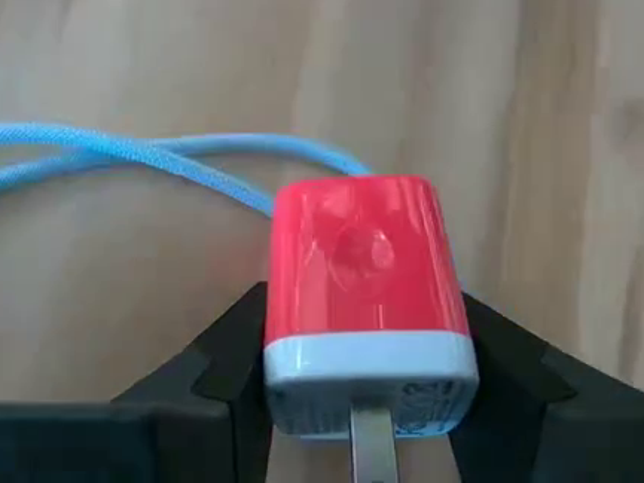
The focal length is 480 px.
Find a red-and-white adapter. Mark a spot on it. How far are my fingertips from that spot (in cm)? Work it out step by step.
Where the fingertips would meet: at (348, 303), depth ≈ 11.0 cm
Red-and-white adapter: at (368, 342), depth ≈ 7.0 cm
Forward = object depth − fingertip depth = 7.0 − 11.0 = -4.0 cm
Right of the fingertips ≈ -0.1 cm
Down from the fingertips ≈ -0.1 cm
Distance = √(forward² + right² + down²) = √((-4.0)² + (-0.1)² + (-0.1)²) = 4.0 cm
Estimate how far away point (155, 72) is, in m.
0.101
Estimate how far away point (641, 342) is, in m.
0.125
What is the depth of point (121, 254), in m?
0.092
